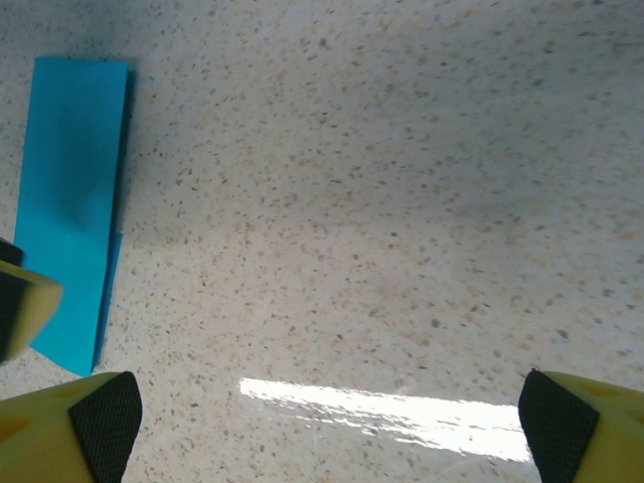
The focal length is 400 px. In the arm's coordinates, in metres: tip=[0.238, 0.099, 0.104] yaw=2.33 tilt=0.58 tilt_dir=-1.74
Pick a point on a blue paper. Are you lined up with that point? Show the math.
Blue paper: pixel (63, 225)
Going straight down, the gripper lands at: (404, 318)
Gap right in the image ≈ -0.230 m
Gap up in the image ≈ 0.048 m
Image right, in the arm's axes = (cos(yaw), sin(yaw)) = (cos(2.33), sin(2.33)) = (-0.688, 0.725)
Image up, in the arm's axes = (-sin(yaw), cos(yaw)) = (-0.725, -0.688)
Move = gap right × image right + gap up × image up = -0.230 × (-0.688, 0.725) + 0.048 × (-0.725, -0.688) = (0.123, -0.200) m
Target = tip + move = (0.238, 0.099) + (0.123, -0.200) = (0.361, -0.101) m
Length of the move = √(0.123² + (-0.200)²) = 0.235 m
Lined up (within 0.02 m)? 0.235 ≥ 0.02, so no
